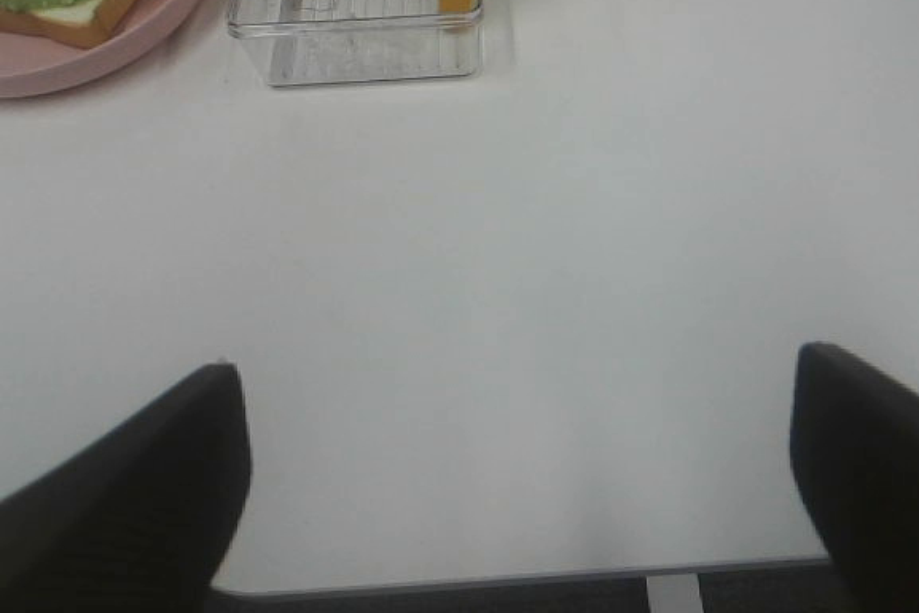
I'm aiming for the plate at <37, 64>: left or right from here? Left
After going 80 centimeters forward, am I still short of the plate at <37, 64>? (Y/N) N
